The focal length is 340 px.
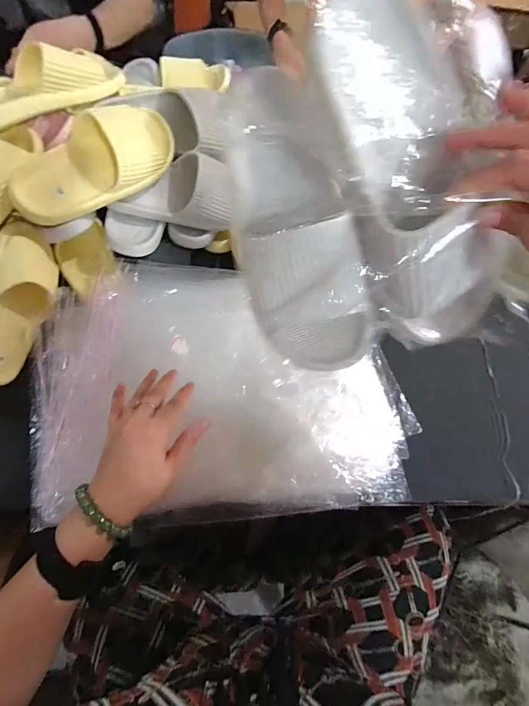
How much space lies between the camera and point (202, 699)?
251mm

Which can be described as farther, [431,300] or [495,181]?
[431,300]

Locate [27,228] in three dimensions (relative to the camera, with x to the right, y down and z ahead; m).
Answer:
(-0.351, -0.184, 0.498)

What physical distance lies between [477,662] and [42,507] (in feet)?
2.92

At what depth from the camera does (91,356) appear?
1.510ft

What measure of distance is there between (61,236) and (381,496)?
1.977 feet

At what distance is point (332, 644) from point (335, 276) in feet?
1.69

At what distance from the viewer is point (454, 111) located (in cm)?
24.6

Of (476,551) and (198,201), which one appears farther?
(476,551)

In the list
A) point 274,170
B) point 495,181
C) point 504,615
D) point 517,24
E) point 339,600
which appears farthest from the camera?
point 517,24

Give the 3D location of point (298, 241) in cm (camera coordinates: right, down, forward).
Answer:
(2.7, -8.9, 26.8)

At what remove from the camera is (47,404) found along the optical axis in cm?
44.0

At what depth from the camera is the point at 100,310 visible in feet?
1.63

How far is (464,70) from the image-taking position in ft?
0.78

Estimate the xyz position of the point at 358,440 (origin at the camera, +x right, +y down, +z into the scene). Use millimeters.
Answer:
(127, 118, 454)

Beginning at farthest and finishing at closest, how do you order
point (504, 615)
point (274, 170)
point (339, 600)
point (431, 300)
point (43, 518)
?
point (504, 615) > point (339, 600) > point (43, 518) > point (274, 170) > point (431, 300)

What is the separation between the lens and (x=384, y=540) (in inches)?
21.81

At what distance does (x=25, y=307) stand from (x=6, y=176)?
0.17 meters

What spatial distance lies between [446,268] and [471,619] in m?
0.79

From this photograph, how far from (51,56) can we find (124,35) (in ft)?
1.46

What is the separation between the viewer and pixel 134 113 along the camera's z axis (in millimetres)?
504

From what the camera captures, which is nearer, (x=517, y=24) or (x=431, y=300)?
(x=431, y=300)

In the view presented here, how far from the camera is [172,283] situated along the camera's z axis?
1.729 feet
